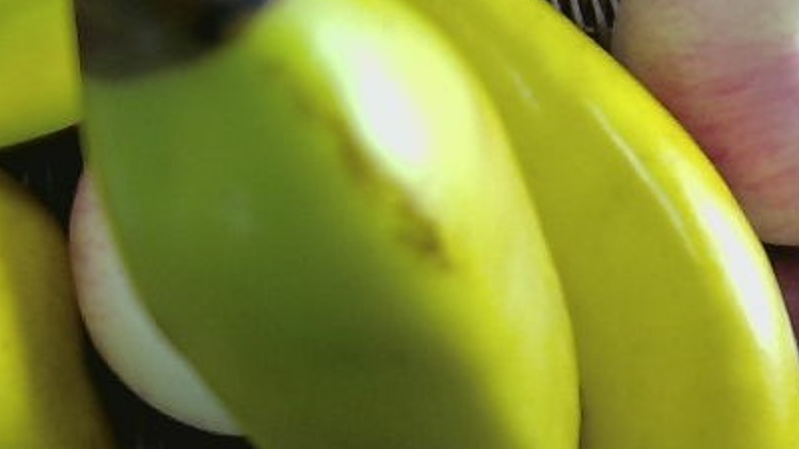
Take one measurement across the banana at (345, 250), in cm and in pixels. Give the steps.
Physical span ≈ 5.5 cm
Edges: (159, 320), (524, 184)
Span in the image = √((524 − 159)² + (320 − 184)²) = 390 px
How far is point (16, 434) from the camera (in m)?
0.157
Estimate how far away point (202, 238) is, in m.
0.118
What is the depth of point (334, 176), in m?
0.112
